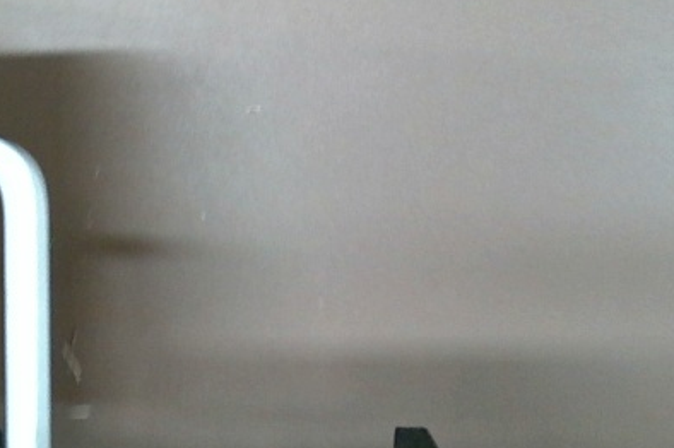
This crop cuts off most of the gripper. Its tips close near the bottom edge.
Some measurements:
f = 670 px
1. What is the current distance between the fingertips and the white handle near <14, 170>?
I'd put it at 0.083 meters.
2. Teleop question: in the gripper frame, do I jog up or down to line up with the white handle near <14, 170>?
Move the gripper up.
